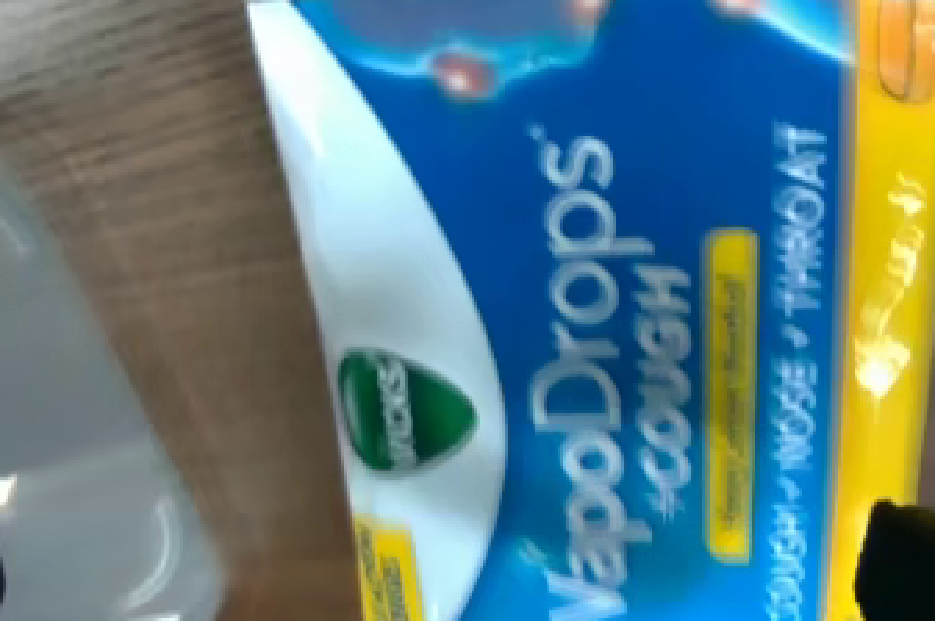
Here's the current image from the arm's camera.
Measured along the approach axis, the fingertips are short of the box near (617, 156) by 28 millimetres.
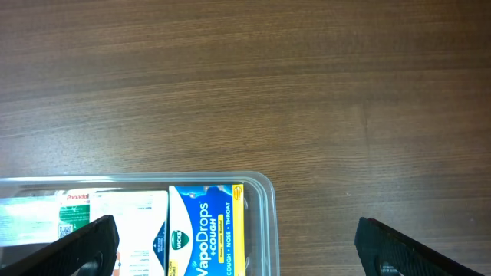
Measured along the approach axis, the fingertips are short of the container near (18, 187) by 173 millimetres.
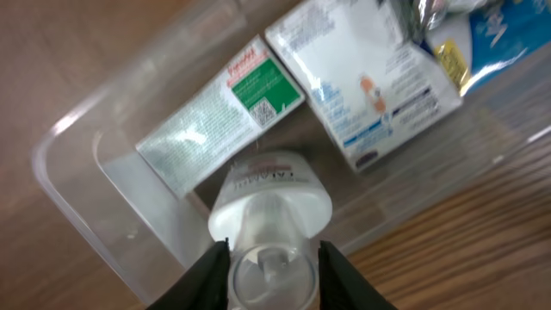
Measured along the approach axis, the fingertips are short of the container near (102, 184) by 141 millimetres.
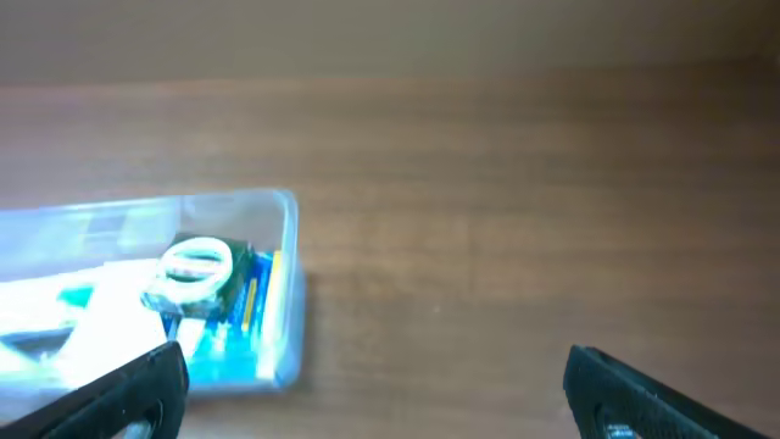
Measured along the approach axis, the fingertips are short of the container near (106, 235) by 266 millimetres.
